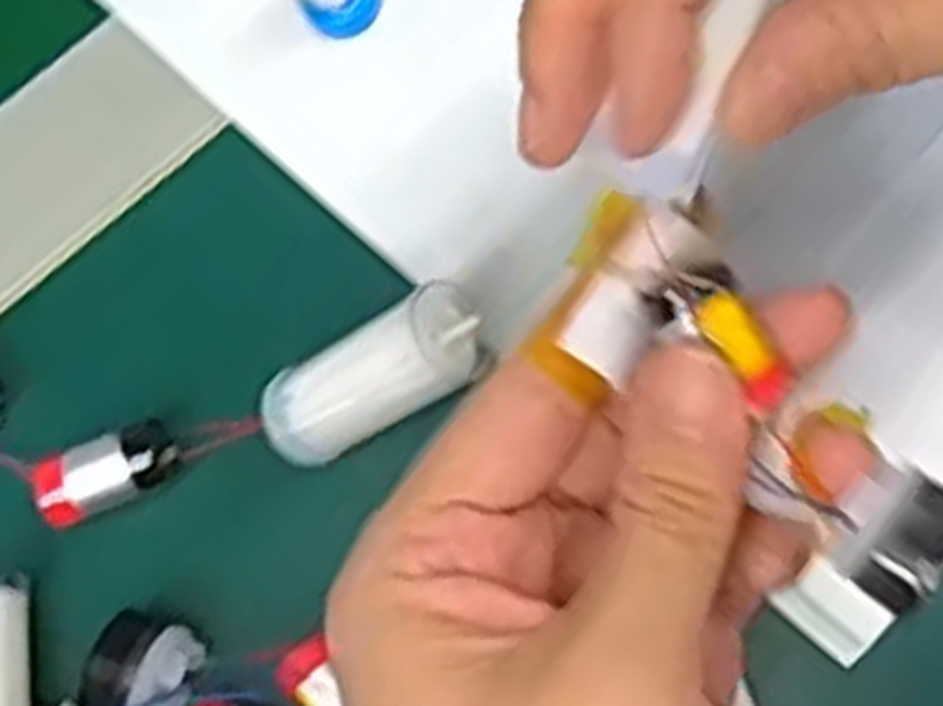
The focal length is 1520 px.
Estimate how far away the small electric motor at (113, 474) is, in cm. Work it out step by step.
Edge pixels: (33, 505), (178, 444)
True span ≈ 3.4 cm
Apparent span = sqrt((178 - 33)^2 + (505 - 444)^2) = 157 px
Depth = focal length * true span / apparent span = 1520 * 3.4 / 157 = 32.9 cm
